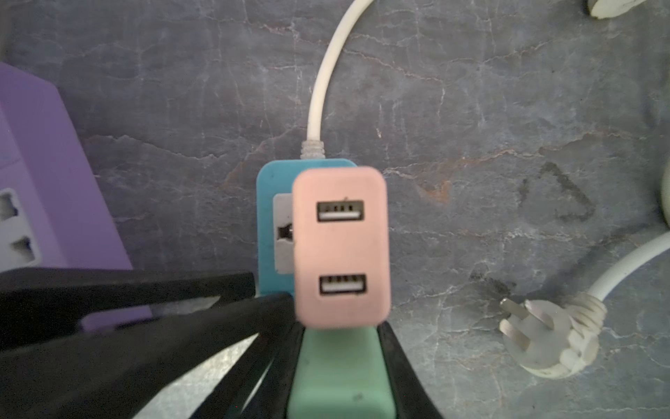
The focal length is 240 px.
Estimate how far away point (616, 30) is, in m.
0.149
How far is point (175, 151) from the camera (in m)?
0.135
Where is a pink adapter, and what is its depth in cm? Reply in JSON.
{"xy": [340, 208], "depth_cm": 6.2}
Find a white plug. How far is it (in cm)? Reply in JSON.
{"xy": [550, 338], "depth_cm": 11.5}
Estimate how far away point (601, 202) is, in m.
0.145
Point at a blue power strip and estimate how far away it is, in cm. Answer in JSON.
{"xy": [277, 175], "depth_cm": 10.6}
